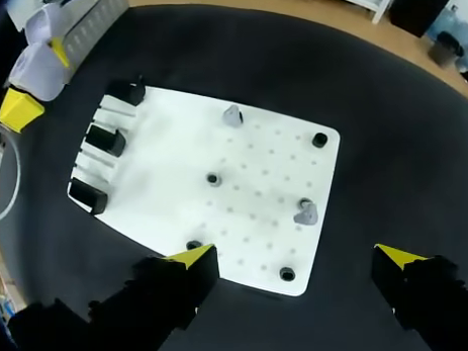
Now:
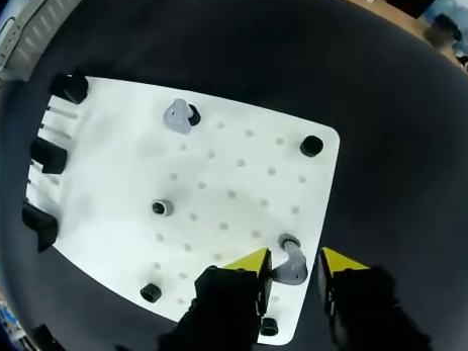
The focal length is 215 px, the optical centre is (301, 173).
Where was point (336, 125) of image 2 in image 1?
[338, 128]
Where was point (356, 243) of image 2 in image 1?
[354, 212]
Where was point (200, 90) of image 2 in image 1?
[240, 102]
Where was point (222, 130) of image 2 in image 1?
[259, 130]
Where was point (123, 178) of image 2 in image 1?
[181, 160]
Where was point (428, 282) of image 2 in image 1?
[418, 254]
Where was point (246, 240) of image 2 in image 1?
[273, 204]
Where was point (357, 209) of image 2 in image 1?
[354, 187]
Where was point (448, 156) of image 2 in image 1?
[429, 152]
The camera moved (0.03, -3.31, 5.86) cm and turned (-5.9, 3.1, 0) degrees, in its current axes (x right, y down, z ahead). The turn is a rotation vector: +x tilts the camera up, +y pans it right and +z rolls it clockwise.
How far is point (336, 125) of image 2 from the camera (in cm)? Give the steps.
Same point in image 1: (338, 128)
Lens distortion: small
With the camera's turn undone = (338, 128) rotated by (5.9, -3.1, 0) degrees = (327, 105)
Shift in y = 105 - 125 = -20 px
Pixels from centre = 105 - 173 = -68 px
Depth = (focal length * move down - pixels from centre * move ahead) / shift = (215 * (-3.31) - (-68) * 5.86) / (-20) = (-711.65 - (-398.48)) / (-20) = -313.17 / (-20) = 15.7 cm
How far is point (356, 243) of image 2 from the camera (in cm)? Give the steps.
Same point in image 1: (354, 212)
Lens distortion: small
With the camera's turn undone = (354, 212) rotated by (5.9, -3.1, 0) degrees = (341, 189)
Shift in y = 189 - 243 = -54 px
Pixels from centre = 189 - 173 = 16 px
Depth = (focal length * move down - pixels from centre * move ahead) / shift = (215 * (-3.31) - 16 * 5.86) / (-54) = (-711.65 - 93.76) / (-54) = -805.41 / (-54) = 14.9 cm
